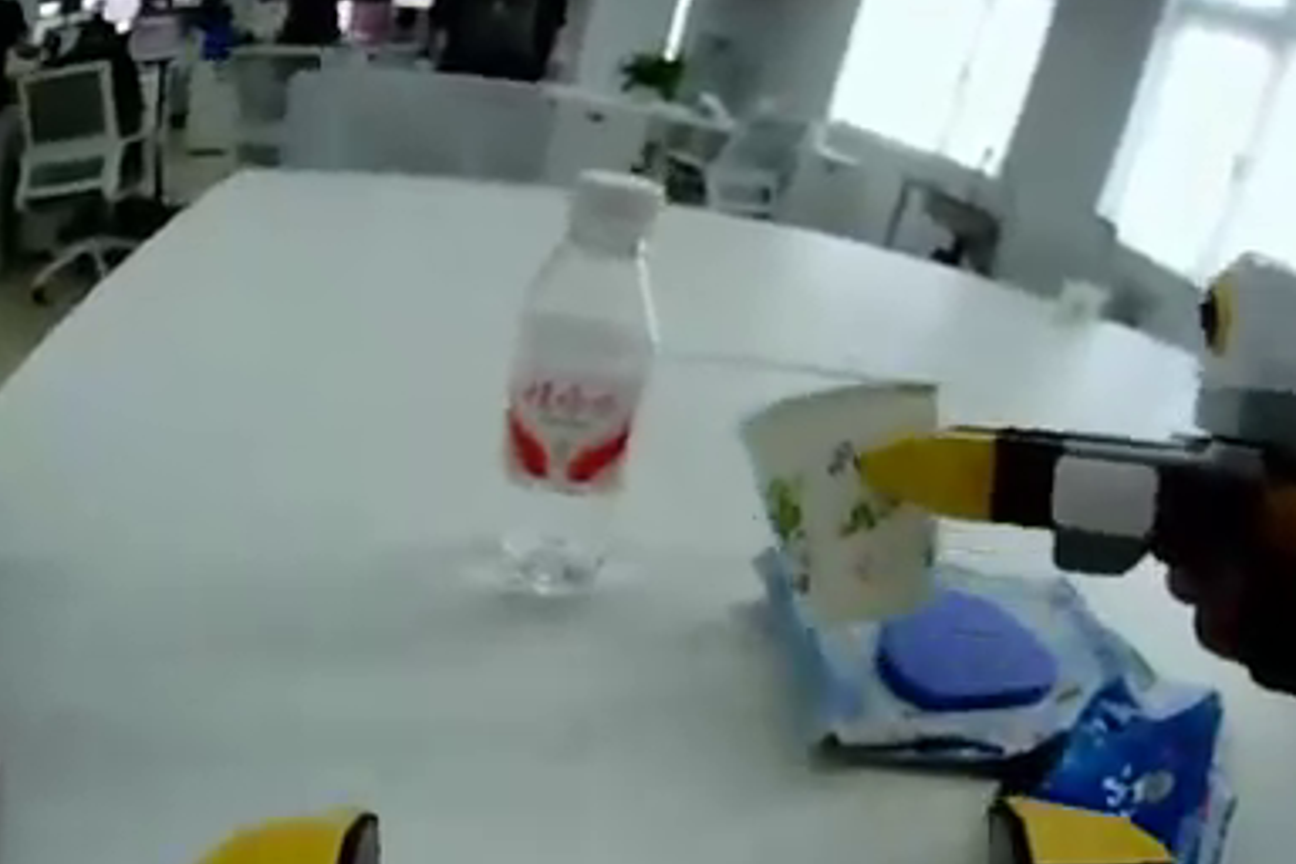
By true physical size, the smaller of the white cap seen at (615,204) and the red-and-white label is the white cap.
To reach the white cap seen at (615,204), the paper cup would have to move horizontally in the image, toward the left.
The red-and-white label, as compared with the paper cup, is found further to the left in the image.
